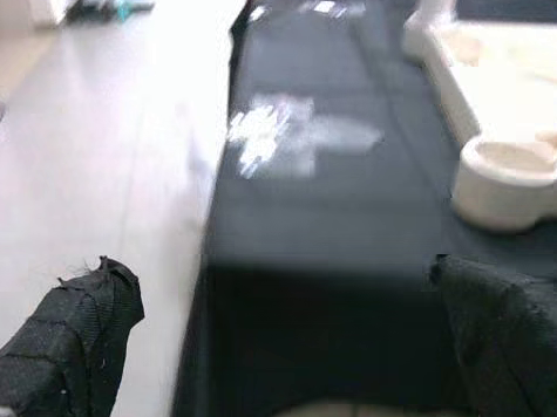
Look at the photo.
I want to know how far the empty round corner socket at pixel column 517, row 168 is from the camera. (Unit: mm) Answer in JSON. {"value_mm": 307}
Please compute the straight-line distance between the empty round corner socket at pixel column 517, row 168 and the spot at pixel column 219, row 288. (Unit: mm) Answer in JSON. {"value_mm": 203}
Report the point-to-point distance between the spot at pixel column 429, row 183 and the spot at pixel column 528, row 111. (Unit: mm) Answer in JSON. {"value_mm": 130}
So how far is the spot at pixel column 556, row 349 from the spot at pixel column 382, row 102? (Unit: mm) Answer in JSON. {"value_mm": 407}
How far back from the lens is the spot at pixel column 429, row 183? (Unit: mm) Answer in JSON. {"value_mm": 337}
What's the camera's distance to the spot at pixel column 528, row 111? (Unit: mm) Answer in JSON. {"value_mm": 397}
